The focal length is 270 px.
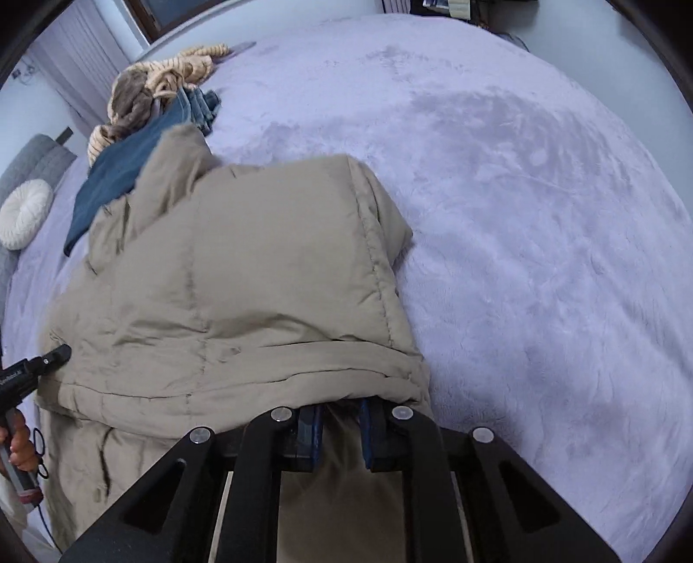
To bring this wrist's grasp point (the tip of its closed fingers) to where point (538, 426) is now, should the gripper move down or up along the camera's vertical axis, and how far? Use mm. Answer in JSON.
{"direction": "down", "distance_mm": 42}

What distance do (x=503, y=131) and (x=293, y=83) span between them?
392 millimetres

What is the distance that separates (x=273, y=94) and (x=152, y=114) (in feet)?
1.23

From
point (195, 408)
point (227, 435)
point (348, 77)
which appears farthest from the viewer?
point (348, 77)

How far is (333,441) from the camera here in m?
0.10

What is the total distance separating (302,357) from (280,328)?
0.02 meters

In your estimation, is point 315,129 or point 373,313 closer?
point 373,313

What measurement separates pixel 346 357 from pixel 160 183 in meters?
0.20

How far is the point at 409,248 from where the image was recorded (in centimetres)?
17.3

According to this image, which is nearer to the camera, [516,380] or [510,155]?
[516,380]

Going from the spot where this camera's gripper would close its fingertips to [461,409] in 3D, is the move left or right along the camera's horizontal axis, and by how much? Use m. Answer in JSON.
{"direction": "right", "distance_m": 0.067}

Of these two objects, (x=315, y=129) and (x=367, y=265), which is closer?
(x=367, y=265)

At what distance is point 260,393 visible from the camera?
102mm

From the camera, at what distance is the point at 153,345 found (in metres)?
0.14

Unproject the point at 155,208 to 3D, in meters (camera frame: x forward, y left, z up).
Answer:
(0.171, 0.150, 0.070)

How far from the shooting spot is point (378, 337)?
0.11 metres

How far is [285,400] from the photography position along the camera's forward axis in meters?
0.09

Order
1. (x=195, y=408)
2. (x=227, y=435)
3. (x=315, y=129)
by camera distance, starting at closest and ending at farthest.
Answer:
1. (x=227, y=435)
2. (x=195, y=408)
3. (x=315, y=129)

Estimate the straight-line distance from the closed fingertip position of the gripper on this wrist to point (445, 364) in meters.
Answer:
0.06

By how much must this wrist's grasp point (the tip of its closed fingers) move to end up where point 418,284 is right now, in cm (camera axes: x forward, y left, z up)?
(3.3, -4.9, 4.3)

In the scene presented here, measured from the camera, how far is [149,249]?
155 mm

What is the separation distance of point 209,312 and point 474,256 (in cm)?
16.6

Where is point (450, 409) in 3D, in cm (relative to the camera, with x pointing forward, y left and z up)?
(13.0, -6.2, -6.4)

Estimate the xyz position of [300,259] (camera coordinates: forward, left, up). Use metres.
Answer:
(0.127, 0.019, 0.017)

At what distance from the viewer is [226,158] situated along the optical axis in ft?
0.93

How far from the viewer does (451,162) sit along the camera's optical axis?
203mm

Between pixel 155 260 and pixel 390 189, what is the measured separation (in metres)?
0.18
